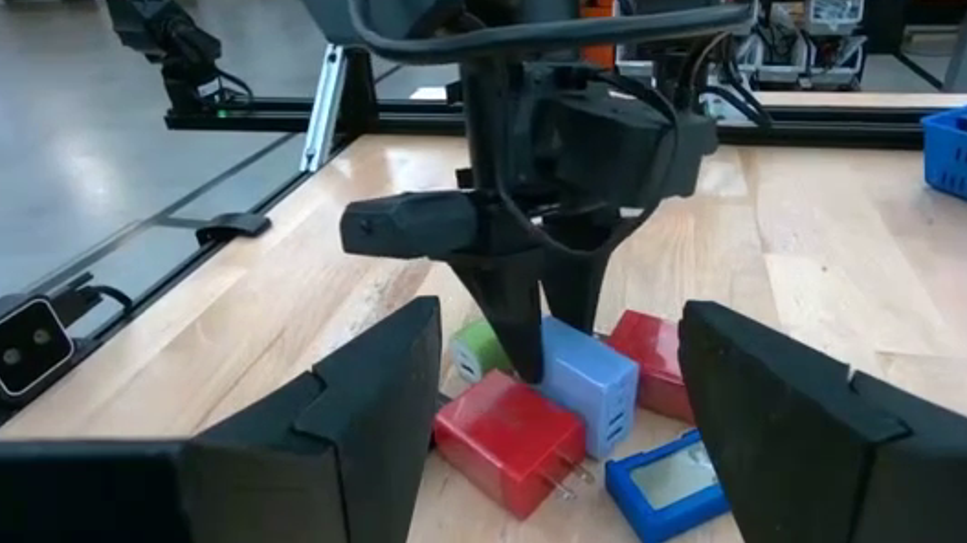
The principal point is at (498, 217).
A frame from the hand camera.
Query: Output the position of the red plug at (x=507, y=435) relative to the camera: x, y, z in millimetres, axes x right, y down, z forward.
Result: [3, 97, 265]
